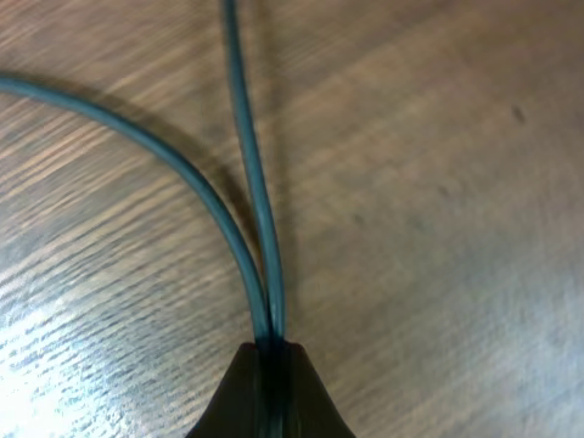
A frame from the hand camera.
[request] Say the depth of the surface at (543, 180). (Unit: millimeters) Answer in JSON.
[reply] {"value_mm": 105}
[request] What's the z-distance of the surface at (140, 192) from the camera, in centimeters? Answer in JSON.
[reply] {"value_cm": 10.0}
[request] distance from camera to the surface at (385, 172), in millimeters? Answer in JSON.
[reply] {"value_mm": 103}
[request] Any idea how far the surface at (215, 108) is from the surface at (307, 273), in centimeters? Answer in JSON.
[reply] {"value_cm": 4.9}
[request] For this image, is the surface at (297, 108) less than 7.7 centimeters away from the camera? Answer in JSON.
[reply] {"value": false}
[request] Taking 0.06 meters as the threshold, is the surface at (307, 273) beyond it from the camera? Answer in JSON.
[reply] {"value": true}
